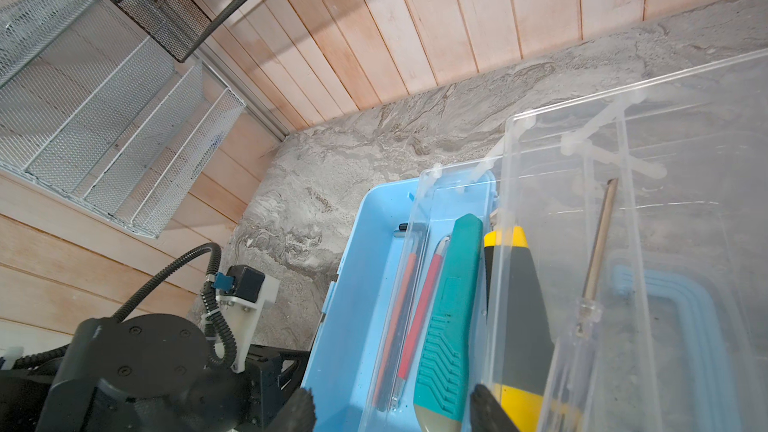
<question>How far is the teal knife @ (450, 325) from the end of the gripper fingers? Round it.</question>
<answer>4 inches.</answer>
<question>How far is the blue handle @ (711, 372) from the end of the gripper fingers?
a) 9 inches
b) 6 inches</question>
<answer>a</answer>
